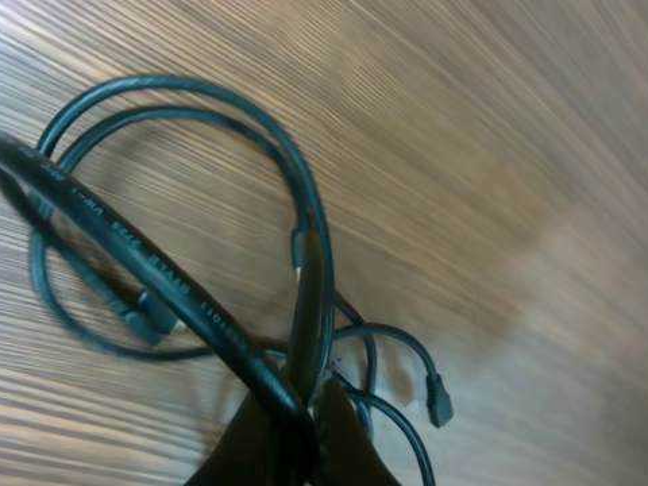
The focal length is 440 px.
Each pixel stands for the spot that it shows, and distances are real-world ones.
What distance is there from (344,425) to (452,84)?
24.1 centimetres

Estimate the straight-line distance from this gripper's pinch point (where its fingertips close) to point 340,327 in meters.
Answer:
0.160

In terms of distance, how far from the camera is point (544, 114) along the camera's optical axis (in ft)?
1.011

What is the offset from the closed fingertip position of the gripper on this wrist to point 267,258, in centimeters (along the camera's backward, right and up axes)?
(-12.9, -2.3, 2.6)

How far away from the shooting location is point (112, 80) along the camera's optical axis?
0.174 metres

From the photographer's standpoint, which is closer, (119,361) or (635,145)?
(119,361)

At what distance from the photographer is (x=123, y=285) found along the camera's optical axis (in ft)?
0.625

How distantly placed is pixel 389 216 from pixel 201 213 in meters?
0.110

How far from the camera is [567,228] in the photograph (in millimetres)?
344

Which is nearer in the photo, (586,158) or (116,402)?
(116,402)

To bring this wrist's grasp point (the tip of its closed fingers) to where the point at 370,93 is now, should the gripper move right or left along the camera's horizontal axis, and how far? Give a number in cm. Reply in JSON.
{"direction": "right", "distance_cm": 3.1}

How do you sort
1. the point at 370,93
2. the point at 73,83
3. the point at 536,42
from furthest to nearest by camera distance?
the point at 536,42, the point at 370,93, the point at 73,83

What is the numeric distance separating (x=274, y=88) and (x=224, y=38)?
3.2 cm

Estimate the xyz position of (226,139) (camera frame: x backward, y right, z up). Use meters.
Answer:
(-0.203, -0.046, 0.048)

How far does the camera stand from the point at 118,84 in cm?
17.5

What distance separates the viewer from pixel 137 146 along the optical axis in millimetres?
184

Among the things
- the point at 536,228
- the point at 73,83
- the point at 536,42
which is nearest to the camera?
the point at 73,83

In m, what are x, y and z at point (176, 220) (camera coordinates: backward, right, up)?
(-0.198, -0.068, 0.010)

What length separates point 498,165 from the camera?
0.968 feet

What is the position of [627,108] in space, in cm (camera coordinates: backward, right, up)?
(-35.4, 23.7, 10.5)

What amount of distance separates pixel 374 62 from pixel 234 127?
87 millimetres

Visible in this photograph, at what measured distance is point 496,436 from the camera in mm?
346

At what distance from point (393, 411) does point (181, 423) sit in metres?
0.130

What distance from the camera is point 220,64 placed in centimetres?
19.6

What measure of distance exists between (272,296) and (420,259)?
0.100 meters

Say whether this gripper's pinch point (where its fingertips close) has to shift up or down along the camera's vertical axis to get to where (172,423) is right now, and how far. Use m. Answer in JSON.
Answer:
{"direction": "down", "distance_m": 0.056}

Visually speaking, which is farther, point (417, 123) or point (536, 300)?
point (536, 300)
